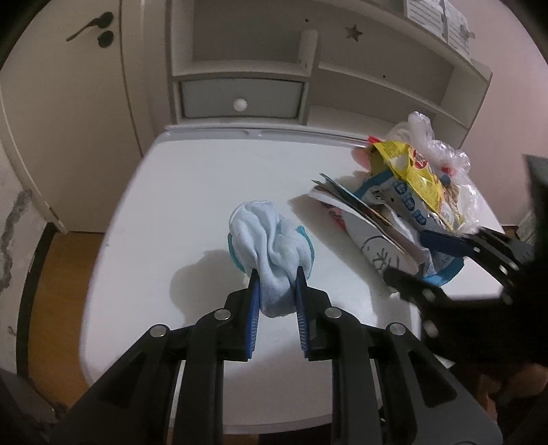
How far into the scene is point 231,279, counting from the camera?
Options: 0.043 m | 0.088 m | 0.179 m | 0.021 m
0.179 m

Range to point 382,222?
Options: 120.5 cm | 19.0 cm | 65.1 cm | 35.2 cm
19.0 cm

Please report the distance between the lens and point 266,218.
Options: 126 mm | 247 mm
126 mm

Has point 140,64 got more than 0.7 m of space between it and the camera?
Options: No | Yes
No

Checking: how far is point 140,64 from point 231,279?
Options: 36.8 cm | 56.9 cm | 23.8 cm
56.9 cm

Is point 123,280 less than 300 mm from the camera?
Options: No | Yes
Yes

